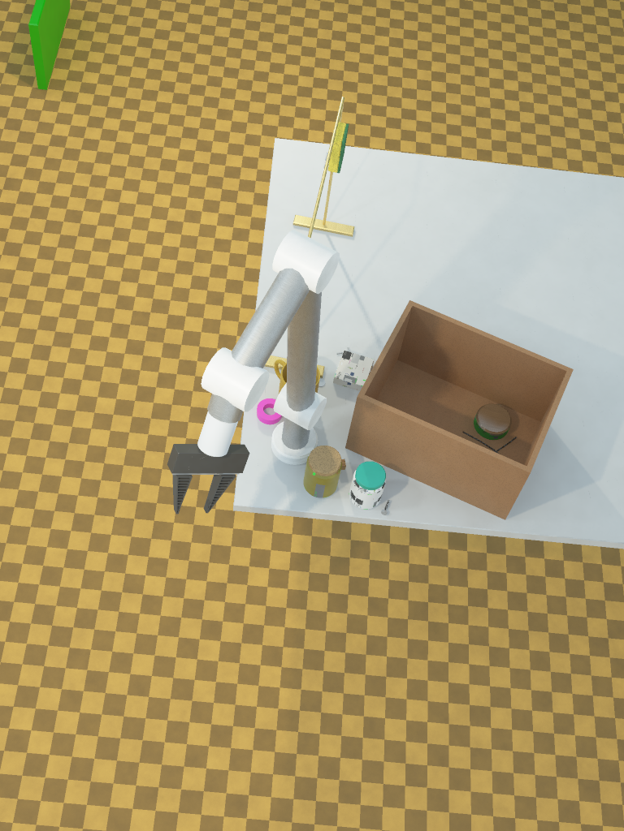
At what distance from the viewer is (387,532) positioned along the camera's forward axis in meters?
3.370

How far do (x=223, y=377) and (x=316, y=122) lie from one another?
2650 millimetres

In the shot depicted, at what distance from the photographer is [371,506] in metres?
2.474

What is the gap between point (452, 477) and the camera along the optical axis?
246.2 cm

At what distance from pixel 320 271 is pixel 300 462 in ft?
2.441

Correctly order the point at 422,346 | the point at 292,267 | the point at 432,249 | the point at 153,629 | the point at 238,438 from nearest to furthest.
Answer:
the point at 292,267
the point at 422,346
the point at 432,249
the point at 153,629
the point at 238,438

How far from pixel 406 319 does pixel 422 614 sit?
1.078 m

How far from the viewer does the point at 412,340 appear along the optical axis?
2.624 meters

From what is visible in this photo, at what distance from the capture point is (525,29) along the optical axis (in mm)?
4695

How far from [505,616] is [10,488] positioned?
60.12 inches

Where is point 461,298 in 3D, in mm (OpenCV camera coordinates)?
(382, -301, 2835)

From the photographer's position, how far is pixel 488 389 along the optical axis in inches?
104.06

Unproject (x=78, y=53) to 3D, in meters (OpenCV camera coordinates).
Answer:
(-0.922, -1.431, 4.365)

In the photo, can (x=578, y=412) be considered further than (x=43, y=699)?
No

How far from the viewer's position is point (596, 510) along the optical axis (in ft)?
8.332

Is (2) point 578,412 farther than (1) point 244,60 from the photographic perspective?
No

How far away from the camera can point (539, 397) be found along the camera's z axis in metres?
2.582

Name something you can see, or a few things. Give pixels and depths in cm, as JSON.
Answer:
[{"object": "sponge", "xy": [338, 148], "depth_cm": 250.3}]
